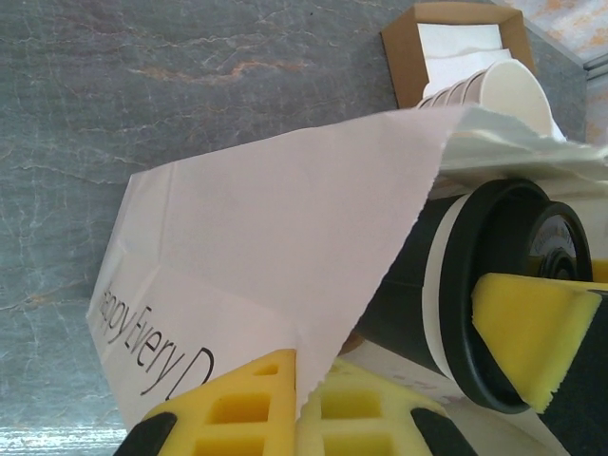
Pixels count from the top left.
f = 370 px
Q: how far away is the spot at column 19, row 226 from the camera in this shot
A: roughly 27.5 centimeters
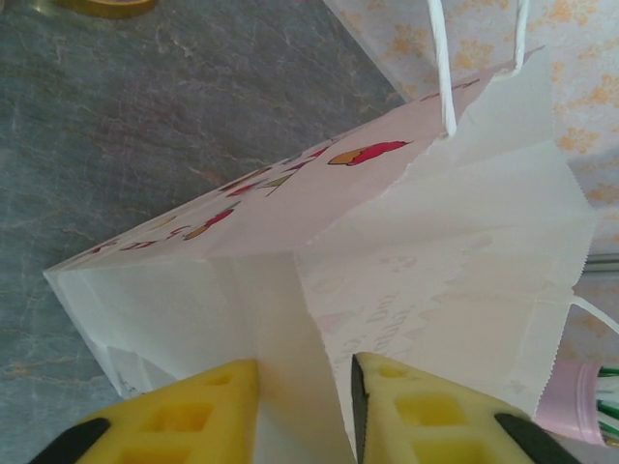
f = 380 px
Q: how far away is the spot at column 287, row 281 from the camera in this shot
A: roughly 7.1 centimeters
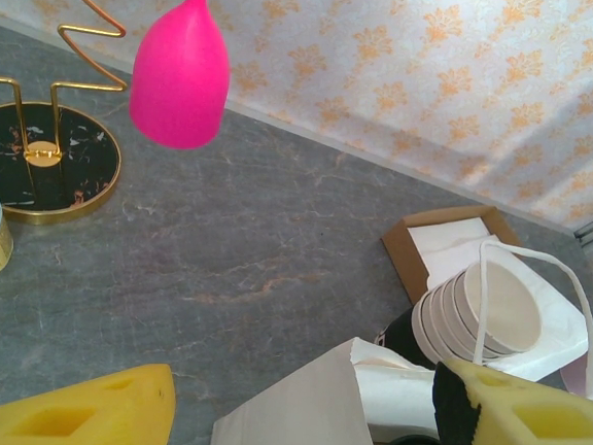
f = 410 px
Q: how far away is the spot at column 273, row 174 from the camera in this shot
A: roughly 58.4 centimeters
